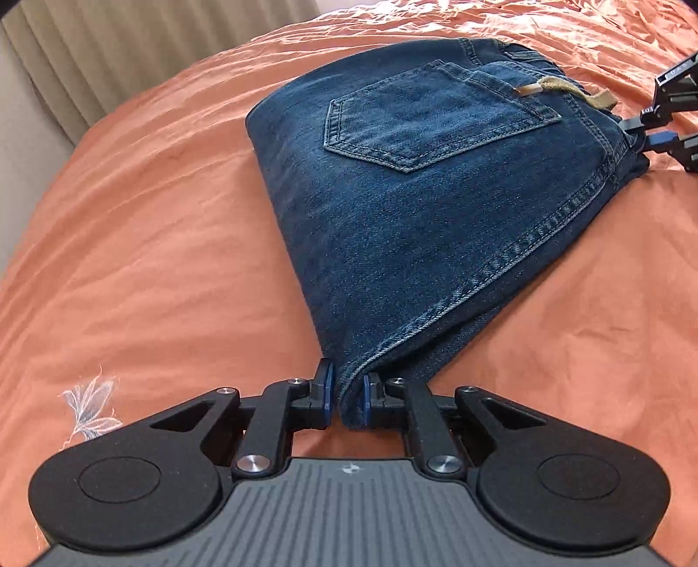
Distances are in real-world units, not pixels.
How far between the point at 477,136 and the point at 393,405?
14.8 centimetres

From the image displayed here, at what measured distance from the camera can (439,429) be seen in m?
0.071

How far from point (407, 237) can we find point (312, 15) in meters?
1.636

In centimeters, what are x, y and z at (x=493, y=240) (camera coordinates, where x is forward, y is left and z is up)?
(13.6, -6.8, 2.4)

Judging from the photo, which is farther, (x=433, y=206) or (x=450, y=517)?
(x=433, y=206)

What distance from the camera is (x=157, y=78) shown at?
1123mm

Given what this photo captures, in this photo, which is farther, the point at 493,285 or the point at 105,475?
the point at 493,285

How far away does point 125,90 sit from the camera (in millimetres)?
1101

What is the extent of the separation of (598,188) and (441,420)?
0.197 m

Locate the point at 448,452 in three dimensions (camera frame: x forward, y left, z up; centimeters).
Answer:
(6.1, -2.2, -3.4)

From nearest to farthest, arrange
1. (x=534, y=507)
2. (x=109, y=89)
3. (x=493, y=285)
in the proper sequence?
(x=534, y=507)
(x=493, y=285)
(x=109, y=89)

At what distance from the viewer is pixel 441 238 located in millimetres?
136

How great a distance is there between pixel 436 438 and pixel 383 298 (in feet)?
0.225

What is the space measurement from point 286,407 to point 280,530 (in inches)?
1.75

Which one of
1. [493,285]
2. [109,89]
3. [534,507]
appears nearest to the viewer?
[534,507]

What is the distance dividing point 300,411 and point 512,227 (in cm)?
12.3

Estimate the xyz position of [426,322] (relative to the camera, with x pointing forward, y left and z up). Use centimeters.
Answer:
(12.3, -3.2, -1.1)

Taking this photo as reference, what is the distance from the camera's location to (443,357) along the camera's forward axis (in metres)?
0.127

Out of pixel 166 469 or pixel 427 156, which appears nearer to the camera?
pixel 166 469

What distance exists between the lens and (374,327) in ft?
0.405

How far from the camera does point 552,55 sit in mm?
360

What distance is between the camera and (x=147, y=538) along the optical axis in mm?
34

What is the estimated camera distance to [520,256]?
0.135 m
